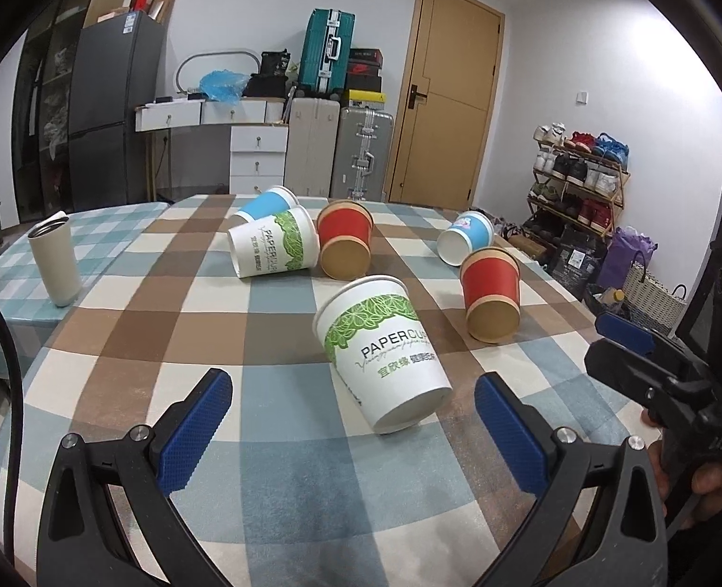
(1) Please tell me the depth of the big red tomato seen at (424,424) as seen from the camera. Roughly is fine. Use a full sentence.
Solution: This photo doesn't show any big red tomato.
(2) Where along the depth axis is the checked desk seen at (123,330), counting from the camera? Roughly is fine. Use a full sentence.
Solution: Looking through the camera, the checked desk seen at (123,330) is about 0.2 m away.
(3) 0.07 m — is the spot at pixel (282,469) closer than that to the camera?
Solution: No
(4) How far back from the lens is the spot at pixel (459,73)? Roughly is fine. Use a full sentence.
Solution: The spot at pixel (459,73) sits 1.9 m from the camera.
